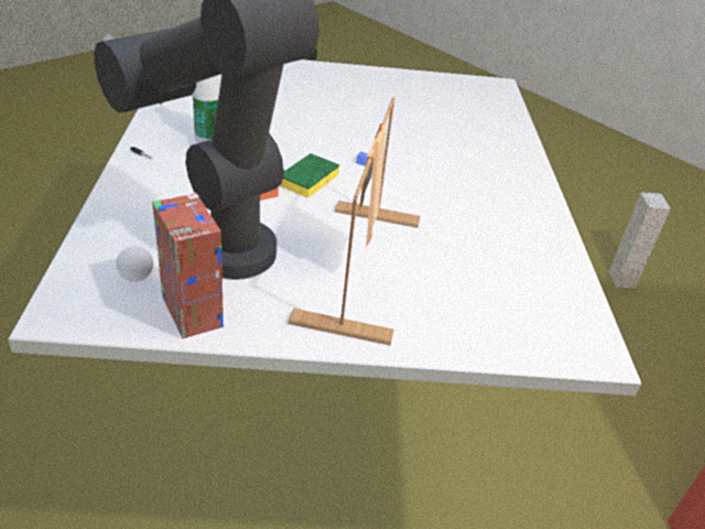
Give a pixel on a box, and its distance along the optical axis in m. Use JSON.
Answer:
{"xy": [190, 263], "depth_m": 0.943}

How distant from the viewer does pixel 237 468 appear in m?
1.784

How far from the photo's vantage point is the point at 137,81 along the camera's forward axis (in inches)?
38.86

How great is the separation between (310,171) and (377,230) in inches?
7.84

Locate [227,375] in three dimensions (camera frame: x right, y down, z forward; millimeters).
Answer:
(-364, 322, 2028)

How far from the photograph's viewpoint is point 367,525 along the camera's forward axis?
5.556 feet

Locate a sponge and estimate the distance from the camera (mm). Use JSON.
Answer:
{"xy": [310, 175], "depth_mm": 1357}

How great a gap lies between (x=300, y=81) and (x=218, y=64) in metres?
0.889

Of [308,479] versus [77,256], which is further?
[308,479]

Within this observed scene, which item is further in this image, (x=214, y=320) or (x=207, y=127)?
(x=207, y=127)

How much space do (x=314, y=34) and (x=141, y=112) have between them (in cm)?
78.3

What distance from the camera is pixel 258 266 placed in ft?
3.712

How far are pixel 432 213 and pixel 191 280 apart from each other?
1.798ft

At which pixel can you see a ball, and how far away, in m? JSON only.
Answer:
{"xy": [134, 263], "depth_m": 1.073}

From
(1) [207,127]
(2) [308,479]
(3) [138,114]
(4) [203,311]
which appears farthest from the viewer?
(2) [308,479]

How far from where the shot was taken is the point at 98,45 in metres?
1.003

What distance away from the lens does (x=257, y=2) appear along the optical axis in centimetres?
83.9

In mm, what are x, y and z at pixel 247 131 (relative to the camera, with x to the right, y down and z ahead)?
(-147, -186, 975)

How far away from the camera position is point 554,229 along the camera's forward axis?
4.377ft

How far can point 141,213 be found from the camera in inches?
49.43
